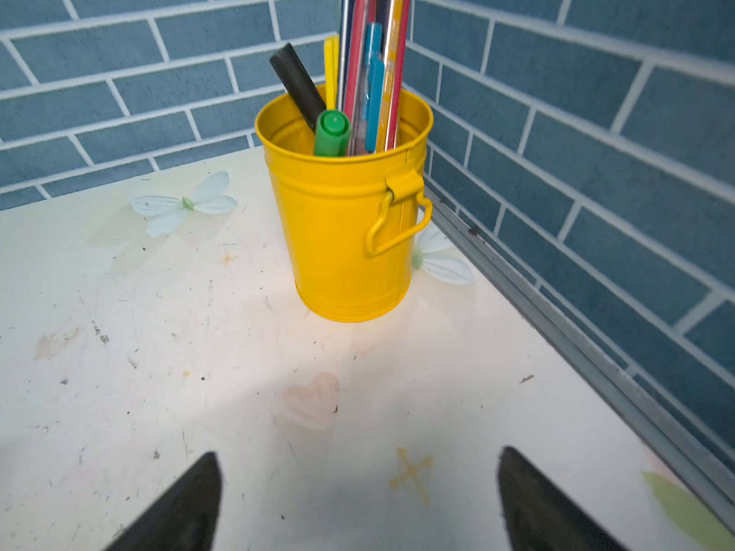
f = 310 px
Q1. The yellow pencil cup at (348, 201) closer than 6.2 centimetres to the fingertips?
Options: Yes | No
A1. No

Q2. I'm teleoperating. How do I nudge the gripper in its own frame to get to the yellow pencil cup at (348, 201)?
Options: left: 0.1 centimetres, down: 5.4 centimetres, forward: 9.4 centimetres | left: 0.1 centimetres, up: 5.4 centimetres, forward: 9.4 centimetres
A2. left: 0.1 centimetres, up: 5.4 centimetres, forward: 9.4 centimetres

